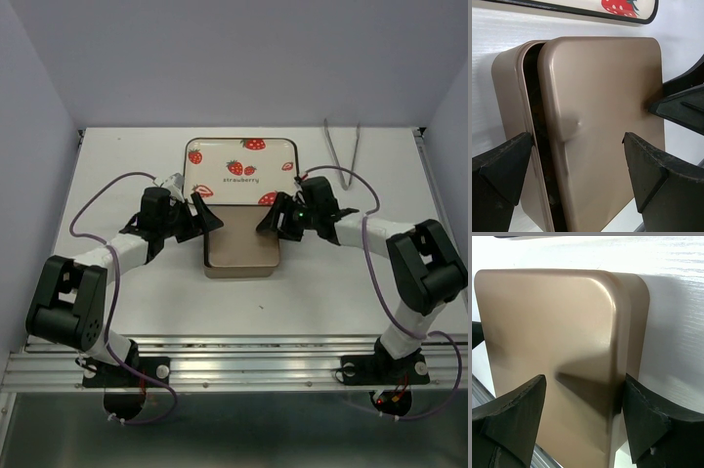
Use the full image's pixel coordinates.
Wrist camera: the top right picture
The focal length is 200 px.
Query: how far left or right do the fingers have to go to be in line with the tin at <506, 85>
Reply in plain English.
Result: Laterally, the tin at <506, 85> lies away from the gripper tips by 5.6 centimetres left.
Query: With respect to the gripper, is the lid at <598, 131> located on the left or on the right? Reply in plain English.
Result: To reach the lid at <598, 131>, the hand has to go right.
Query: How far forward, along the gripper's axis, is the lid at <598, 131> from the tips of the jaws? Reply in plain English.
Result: The forward distance from the fingertips along the tool axis to the lid at <598, 131> is 1.6 centimetres.
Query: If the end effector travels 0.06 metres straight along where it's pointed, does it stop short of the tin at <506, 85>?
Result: No.
